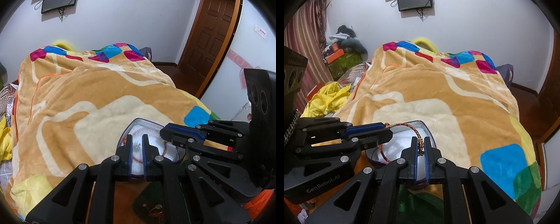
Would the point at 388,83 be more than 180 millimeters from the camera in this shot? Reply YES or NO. YES
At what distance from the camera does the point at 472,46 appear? 973 millimeters
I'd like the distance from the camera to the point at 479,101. 210 millimeters
